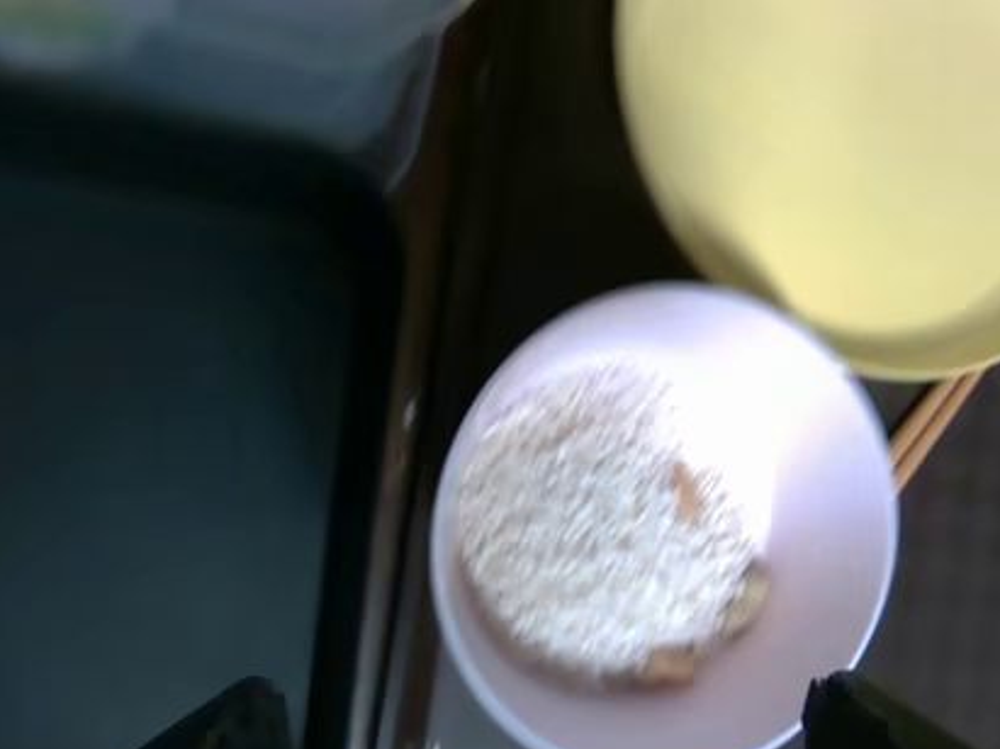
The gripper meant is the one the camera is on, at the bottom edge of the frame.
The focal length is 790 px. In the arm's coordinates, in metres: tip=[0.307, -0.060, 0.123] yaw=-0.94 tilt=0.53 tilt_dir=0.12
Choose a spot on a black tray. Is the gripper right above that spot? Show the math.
Black tray: pixel (81, 280)
Going straight down, the gripper lands at: (435, 590)
Error right in the image ≈ -0.084 m
Error up in the image ≈ 0.072 m
Image right, in the arm's axes = (cos(yaw), sin(yaw)) = (cos(-0.94), sin(-0.94)) = (0.590, -0.808)
Image up, in the arm's axes = (-sin(yaw), cos(yaw)) = (0.808, 0.590)
Move = error right × image right + error up × image up = -0.084 × (0.590, -0.808) + 0.072 × (0.808, 0.590) = (0.009, 0.110) m
Goal = tip + move = (0.307, -0.060) + (0.009, 0.110) = (0.316, 0.050) m
Length of the move = √(0.009² + 0.110²) = 0.110 m
Lined up (within 0.02 m)? 0.110 ≥ 0.02, so no
